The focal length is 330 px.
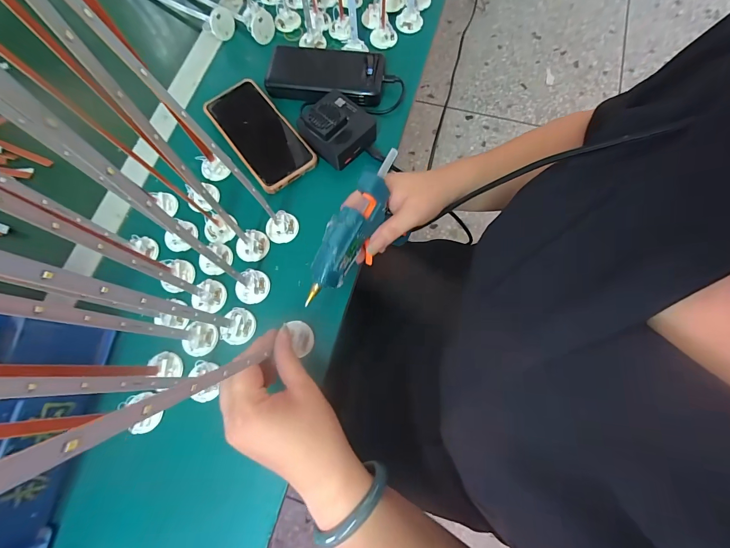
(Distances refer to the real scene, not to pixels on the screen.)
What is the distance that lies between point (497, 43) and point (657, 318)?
5.421ft

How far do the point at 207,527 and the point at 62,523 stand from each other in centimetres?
13.5

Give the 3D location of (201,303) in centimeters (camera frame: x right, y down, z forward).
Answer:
(-18.0, 3.2, 36.6)

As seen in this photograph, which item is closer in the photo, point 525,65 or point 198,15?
point 198,15

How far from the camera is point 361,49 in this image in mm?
460

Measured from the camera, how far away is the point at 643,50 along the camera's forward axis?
133.6 centimetres

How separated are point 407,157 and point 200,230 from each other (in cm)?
100.5

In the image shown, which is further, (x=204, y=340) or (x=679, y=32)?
(x=679, y=32)

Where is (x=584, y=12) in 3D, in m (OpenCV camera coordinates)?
(0.941, -1.120, 1.421)

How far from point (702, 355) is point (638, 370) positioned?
2.4 cm

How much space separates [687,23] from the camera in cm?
134.3

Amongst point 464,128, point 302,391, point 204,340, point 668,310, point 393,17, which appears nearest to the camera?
point 668,310

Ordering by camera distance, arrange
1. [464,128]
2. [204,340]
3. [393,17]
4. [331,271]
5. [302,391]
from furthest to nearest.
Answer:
[464,128] → [393,17] → [204,340] → [331,271] → [302,391]

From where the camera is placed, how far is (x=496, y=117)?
130.3 cm

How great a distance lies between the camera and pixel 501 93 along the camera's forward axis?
1327mm

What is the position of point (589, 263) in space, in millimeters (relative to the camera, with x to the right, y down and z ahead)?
(130, -6, 192)

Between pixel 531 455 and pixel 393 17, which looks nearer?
pixel 531 455

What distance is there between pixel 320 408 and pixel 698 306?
233mm

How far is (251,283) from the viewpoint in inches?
14.42

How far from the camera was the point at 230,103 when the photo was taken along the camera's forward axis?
44.3 cm

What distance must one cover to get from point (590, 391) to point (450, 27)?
1.674 m

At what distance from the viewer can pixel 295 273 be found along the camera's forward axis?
388 mm

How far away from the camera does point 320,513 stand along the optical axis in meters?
0.245
